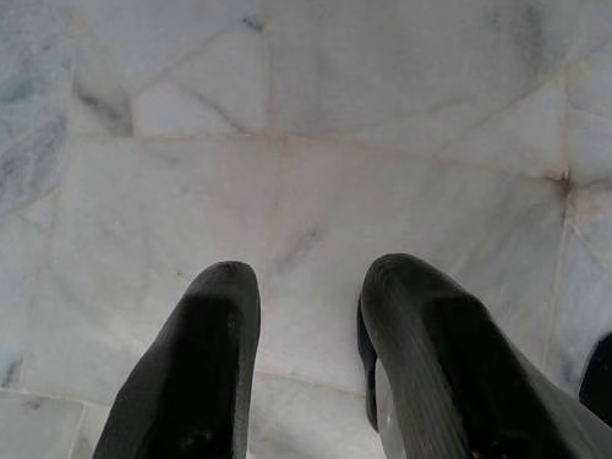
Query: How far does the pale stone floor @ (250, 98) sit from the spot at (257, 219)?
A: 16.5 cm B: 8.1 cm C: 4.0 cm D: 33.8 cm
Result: A: 16.5 cm
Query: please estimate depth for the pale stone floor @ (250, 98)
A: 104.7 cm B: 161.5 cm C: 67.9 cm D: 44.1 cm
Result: C: 67.9 cm
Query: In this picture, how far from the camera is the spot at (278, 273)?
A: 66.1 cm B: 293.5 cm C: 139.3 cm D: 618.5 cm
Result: A: 66.1 cm
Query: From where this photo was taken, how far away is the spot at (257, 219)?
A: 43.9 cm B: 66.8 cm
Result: B: 66.8 cm
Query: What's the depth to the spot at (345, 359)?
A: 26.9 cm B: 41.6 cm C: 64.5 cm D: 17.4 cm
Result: C: 64.5 cm
